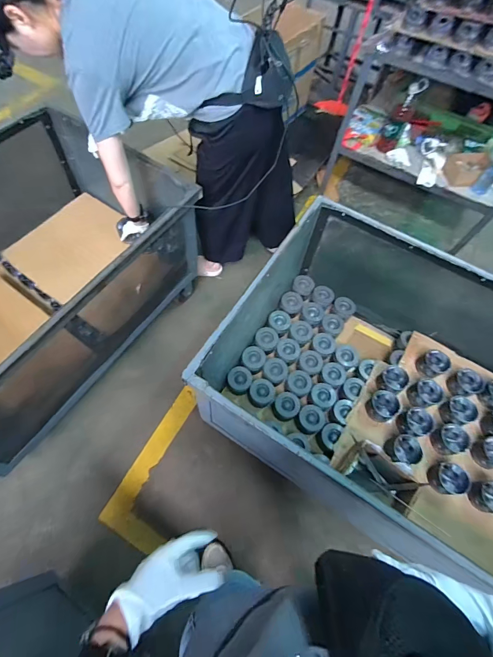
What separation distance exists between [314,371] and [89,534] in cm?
103.8

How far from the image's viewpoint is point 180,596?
1.483 ft

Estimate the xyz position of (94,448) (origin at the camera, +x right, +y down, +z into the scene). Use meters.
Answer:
(-0.609, 0.476, 1.329)

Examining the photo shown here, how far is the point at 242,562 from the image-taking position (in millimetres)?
1238

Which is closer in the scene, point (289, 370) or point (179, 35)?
point (179, 35)

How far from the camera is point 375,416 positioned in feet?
3.770

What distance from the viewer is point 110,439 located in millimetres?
1359

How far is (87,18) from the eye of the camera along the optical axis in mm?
747

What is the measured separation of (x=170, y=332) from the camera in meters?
1.549

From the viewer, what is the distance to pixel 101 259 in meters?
1.456

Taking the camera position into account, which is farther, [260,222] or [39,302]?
[260,222]

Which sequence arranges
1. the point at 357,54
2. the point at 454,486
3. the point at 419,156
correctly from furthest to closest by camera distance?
the point at 357,54
the point at 419,156
the point at 454,486

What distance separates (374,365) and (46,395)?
1.151 m

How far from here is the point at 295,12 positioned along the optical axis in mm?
1768

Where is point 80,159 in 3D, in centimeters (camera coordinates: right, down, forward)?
(-75.2, -76.3, 143.2)

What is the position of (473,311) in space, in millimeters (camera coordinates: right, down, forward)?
(921, -74, 1425)

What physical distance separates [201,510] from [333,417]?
58.1cm

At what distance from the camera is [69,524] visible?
1.239m

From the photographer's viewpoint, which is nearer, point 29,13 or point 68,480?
point 29,13

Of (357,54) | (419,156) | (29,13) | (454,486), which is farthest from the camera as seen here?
(357,54)

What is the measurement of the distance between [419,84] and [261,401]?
4.911 ft

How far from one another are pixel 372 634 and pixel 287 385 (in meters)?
0.968

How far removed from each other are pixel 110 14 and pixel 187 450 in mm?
1364
